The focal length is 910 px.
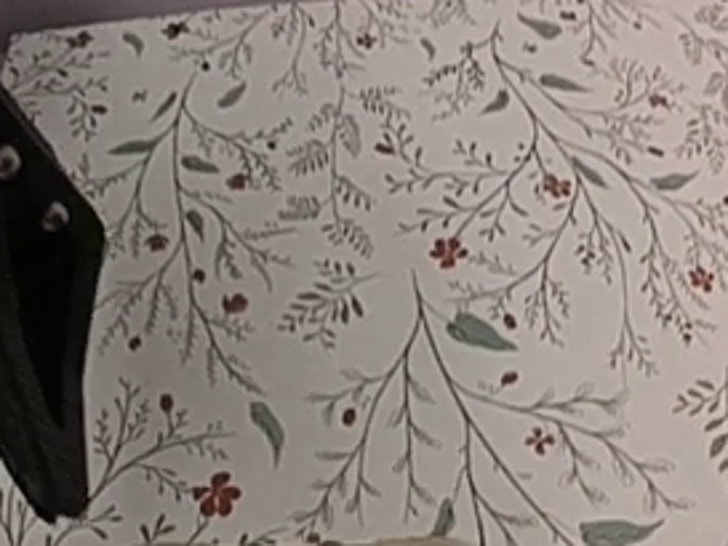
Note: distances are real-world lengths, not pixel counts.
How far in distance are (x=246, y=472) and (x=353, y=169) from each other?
183 millimetres

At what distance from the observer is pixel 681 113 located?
1.681 feet

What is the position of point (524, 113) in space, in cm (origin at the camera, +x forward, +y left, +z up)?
(50.8, -9.2, 9.1)

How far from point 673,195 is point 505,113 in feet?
0.35

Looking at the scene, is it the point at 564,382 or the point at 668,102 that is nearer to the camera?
the point at 564,382

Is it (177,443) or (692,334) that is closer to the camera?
(177,443)

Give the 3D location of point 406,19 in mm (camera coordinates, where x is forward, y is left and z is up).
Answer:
(571, -29, 163)

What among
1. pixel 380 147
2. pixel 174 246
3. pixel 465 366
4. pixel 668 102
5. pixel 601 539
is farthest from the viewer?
pixel 668 102

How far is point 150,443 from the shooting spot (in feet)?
1.20

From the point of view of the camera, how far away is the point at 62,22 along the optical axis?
61.8 cm

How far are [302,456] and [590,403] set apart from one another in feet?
0.41

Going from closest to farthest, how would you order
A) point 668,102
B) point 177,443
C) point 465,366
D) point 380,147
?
point 177,443, point 465,366, point 380,147, point 668,102

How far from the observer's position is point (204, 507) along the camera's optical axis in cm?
34.7

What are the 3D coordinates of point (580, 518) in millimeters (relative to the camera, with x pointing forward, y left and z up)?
(345, -86, -96)

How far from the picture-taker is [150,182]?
1.538 ft

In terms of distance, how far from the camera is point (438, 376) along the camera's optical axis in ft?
1.28

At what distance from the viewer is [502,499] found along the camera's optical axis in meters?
0.35

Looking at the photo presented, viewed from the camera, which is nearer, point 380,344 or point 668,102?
point 380,344

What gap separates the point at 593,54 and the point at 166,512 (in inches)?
14.94

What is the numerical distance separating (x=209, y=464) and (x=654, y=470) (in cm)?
18.3

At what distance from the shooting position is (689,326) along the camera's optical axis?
40.7 cm

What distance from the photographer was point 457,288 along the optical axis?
422mm

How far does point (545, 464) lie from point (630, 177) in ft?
0.60
